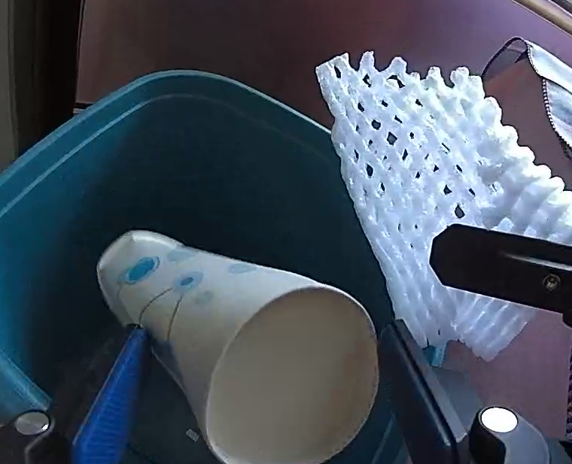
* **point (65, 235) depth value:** 21.7 cm.
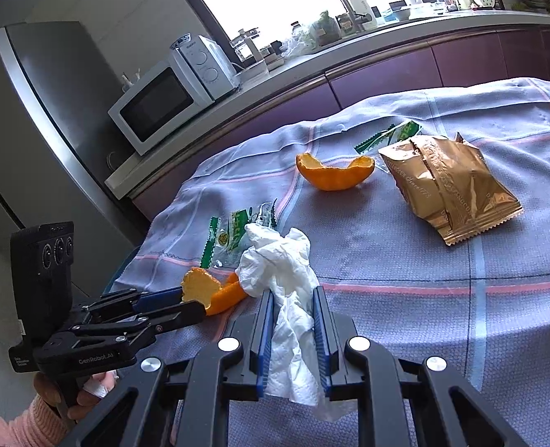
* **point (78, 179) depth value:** 62.2 cm.
